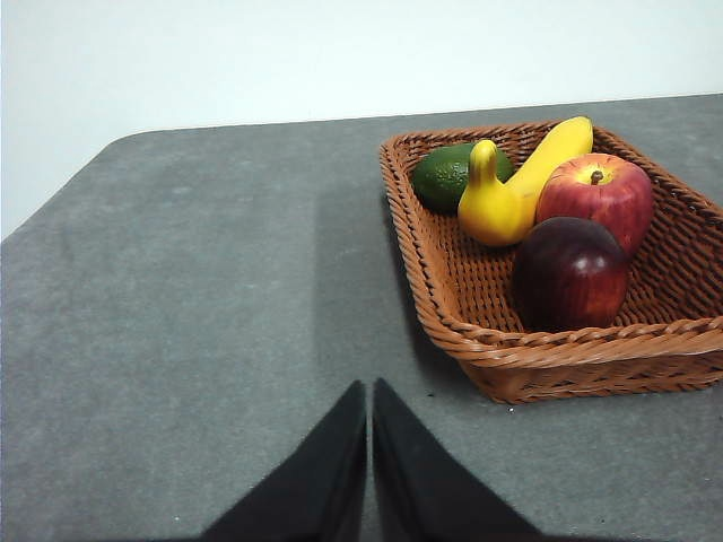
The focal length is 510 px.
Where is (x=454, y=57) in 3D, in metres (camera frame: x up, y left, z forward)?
(0.279, -0.109, 0.667)

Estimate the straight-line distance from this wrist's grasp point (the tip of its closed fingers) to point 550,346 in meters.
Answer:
0.122

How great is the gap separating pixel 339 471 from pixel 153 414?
22.5 cm

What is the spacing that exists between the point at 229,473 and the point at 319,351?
8.9 centimetres

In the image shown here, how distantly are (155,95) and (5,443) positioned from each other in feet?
1.698

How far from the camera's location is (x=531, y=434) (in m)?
0.253

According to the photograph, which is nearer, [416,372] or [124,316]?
[416,372]

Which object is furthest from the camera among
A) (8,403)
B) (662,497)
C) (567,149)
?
(567,149)

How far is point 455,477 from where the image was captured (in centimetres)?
8.0

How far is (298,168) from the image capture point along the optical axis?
0.560 metres

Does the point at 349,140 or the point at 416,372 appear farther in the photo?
the point at 349,140

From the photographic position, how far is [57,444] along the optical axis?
25.9cm

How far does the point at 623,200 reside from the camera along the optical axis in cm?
30.9

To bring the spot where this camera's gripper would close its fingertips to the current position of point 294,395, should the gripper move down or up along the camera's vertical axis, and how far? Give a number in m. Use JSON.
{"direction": "down", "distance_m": 0.038}

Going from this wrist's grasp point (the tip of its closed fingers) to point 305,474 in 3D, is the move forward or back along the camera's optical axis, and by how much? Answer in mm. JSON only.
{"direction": "back", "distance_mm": 42}

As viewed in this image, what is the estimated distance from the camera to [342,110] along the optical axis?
2.272 feet

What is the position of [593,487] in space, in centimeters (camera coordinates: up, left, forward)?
(-9.6, -9.9, 22.8)

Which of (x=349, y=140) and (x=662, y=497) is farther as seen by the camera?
(x=349, y=140)

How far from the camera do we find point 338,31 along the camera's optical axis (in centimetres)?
63.8

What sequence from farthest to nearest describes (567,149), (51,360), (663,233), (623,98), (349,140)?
(623,98)
(349,140)
(567,149)
(663,233)
(51,360)

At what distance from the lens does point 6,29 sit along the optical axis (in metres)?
0.604

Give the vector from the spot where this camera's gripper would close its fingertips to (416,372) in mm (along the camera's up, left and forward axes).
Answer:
(-28, -25, 169)

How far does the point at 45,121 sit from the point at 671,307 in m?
0.731

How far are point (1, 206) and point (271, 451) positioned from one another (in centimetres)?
68.5

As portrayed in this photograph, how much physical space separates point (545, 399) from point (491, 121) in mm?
489

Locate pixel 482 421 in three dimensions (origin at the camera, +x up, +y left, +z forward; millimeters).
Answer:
(-76, -57, 260)

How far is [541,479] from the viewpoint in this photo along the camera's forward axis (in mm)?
233
